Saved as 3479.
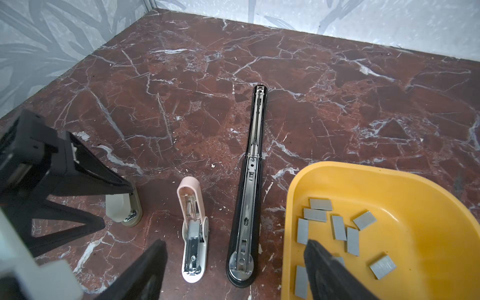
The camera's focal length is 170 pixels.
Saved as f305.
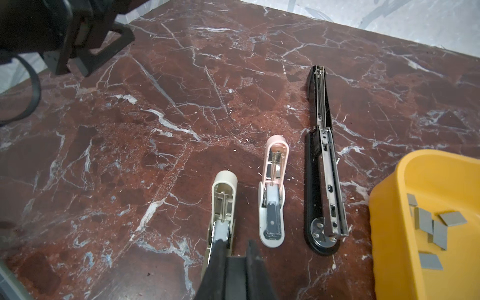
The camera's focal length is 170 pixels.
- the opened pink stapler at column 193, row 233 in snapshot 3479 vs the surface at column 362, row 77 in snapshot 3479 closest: The opened pink stapler at column 193, row 233 in snapshot 3479.
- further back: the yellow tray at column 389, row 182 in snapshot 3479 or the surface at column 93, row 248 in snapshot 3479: The surface at column 93, row 248 in snapshot 3479.
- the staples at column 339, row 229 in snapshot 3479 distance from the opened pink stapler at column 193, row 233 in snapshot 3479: 0.18 meters.
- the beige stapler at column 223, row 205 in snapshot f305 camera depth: 0.17 meters.
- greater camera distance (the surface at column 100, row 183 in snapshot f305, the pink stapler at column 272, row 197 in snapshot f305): The surface at column 100, row 183 in snapshot f305.
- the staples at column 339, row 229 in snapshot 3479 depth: 0.21 meters.
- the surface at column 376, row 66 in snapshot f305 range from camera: 0.35 meters.
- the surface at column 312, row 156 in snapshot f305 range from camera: 0.23 meters.
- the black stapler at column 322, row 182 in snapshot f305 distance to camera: 0.20 meters.
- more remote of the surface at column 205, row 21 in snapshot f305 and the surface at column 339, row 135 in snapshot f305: The surface at column 205, row 21 in snapshot f305.
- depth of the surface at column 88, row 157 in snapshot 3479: 0.17 meters.
